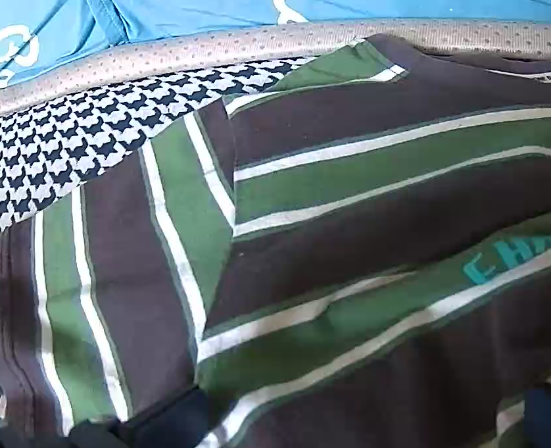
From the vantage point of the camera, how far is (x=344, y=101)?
0.790ft

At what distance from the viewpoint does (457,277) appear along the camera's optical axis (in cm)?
15.9

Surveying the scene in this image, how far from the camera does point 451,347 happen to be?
150mm

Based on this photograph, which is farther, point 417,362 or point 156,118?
point 156,118

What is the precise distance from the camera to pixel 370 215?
0.626ft

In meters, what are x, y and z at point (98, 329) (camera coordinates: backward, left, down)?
(-0.205, 0.080, 0.044)

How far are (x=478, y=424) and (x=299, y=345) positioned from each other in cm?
6.5

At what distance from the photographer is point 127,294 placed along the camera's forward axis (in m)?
0.211

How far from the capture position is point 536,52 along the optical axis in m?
0.255

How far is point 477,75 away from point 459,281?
130 millimetres

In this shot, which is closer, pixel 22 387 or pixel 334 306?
pixel 334 306

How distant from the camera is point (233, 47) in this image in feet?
1.054

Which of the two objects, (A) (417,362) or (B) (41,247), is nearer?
(A) (417,362)

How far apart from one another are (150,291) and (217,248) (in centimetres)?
3.5

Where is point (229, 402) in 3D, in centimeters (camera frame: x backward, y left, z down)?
(-15.3, 1.6, 5.8)

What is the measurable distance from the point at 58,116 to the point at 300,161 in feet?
0.772

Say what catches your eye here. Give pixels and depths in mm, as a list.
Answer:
- striped T-shirt (487, 216): 170 mm

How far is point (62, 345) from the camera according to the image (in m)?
0.206
